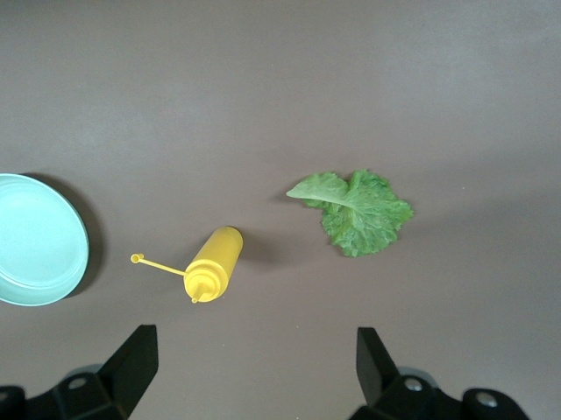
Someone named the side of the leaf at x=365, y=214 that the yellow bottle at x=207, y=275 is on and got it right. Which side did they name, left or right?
Left.

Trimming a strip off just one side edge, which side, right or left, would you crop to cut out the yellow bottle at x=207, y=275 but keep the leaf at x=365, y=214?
Left.

